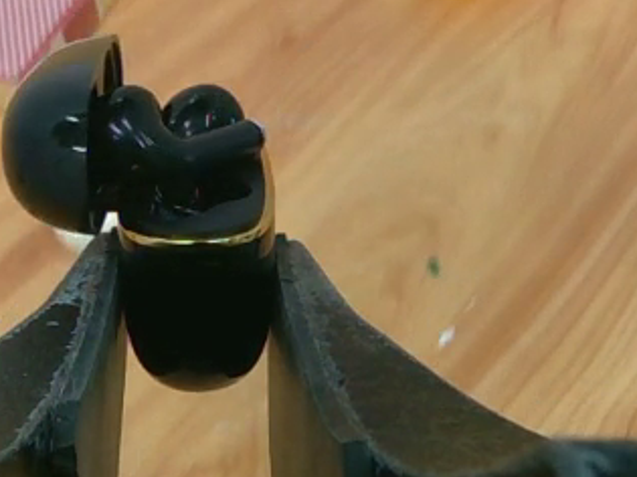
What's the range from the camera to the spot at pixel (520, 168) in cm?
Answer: 32.3cm
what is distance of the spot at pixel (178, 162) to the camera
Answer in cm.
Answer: 11.8cm
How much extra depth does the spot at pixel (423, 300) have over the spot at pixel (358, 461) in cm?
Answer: 22.9cm
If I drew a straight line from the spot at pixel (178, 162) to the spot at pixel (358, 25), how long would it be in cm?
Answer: 25.6cm
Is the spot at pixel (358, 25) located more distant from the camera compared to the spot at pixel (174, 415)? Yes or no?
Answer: yes
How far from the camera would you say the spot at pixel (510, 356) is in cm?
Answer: 28.7cm
